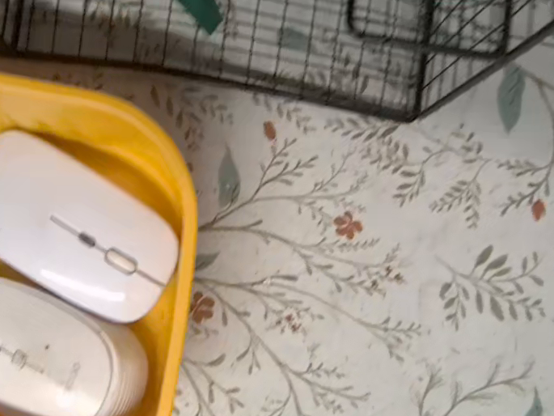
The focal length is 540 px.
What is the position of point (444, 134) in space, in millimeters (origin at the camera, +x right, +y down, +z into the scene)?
(93, -37, 311)

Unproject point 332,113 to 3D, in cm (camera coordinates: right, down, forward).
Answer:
(3.0, -4.7, 30.7)

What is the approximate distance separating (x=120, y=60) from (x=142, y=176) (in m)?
0.058

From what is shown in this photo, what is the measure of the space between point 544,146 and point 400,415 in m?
0.163

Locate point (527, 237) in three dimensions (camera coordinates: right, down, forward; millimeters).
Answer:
(142, 17, 312)

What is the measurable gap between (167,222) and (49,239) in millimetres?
59

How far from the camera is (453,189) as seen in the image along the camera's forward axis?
0.310 meters

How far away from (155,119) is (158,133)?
0.065 m

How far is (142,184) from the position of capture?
28.8 centimetres

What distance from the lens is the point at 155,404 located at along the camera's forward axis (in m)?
0.239

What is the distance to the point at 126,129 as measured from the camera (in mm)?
248

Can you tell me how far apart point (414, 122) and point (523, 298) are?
0.367 feet

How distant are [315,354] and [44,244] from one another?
15.0 centimetres

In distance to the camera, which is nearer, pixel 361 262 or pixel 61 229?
pixel 61 229

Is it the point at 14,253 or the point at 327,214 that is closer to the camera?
the point at 14,253

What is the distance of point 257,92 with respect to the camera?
11.97 inches

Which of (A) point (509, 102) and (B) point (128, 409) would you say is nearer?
(B) point (128, 409)

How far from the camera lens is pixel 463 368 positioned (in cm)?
30.2

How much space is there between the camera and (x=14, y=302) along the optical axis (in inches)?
10.37

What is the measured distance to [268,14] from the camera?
1.002ft

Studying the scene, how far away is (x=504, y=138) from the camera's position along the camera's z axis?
0.314 metres
